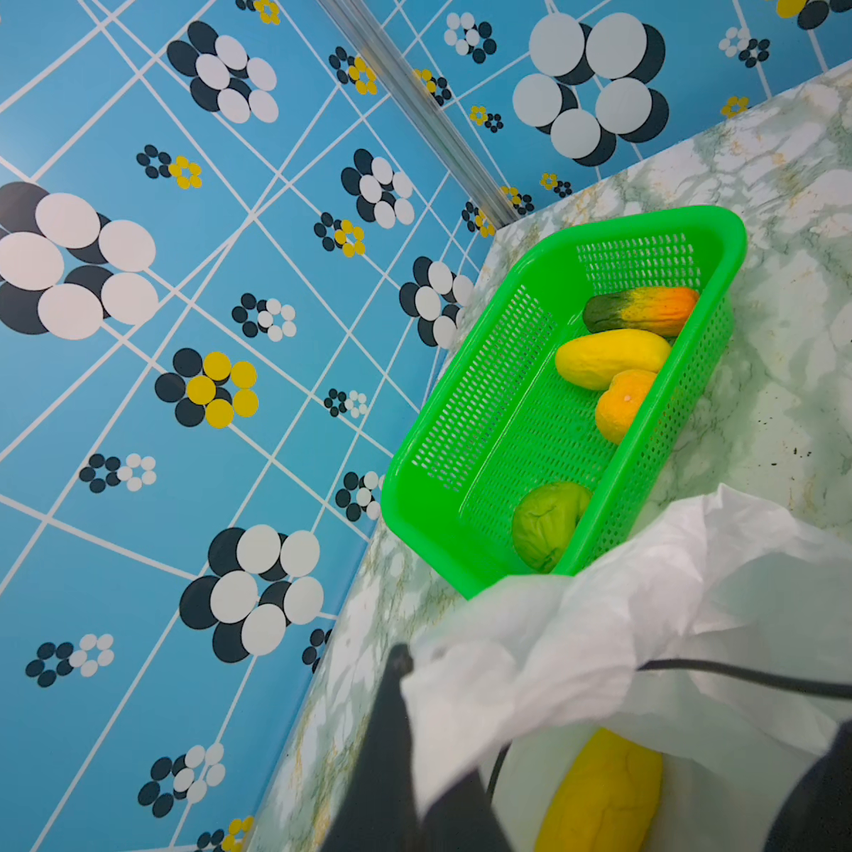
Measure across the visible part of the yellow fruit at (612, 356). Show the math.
Real span ≈ 10.3 cm
Edge pixels: (559, 374), (664, 339)
Apparent span = √((664 − 559)² + (374 − 339)²) = 111 px
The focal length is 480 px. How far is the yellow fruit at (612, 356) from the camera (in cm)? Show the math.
Depth = focal length × real span ÷ apparent span = 480 × 10.3 ÷ 111 = 44.5 cm
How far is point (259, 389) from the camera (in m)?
0.616
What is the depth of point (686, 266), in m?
0.455
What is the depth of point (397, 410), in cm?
74.8
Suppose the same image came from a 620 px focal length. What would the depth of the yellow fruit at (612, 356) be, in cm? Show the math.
Depth = focal length × real span ÷ apparent span = 620 × 10.3 ÷ 111 = 57.5 cm
